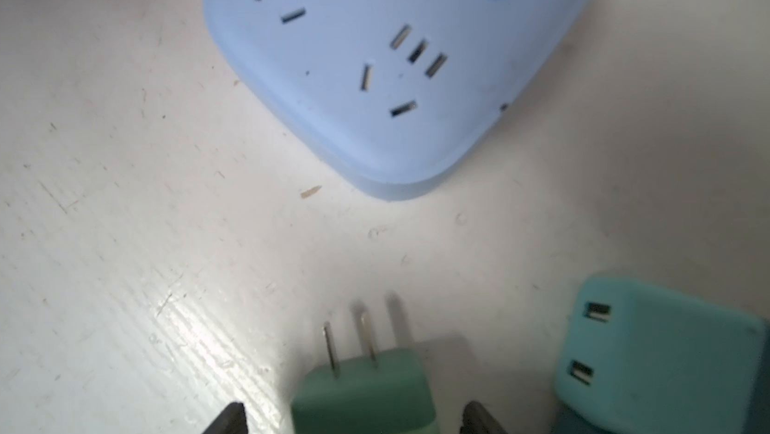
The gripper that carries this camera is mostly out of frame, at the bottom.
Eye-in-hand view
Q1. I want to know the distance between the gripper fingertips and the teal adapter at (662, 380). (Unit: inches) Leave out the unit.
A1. 3.3

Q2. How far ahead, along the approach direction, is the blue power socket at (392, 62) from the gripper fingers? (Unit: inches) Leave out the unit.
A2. 1.5

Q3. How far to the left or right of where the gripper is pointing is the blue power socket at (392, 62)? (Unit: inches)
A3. right: 0.5

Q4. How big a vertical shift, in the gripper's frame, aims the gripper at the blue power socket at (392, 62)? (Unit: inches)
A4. up: 3.5

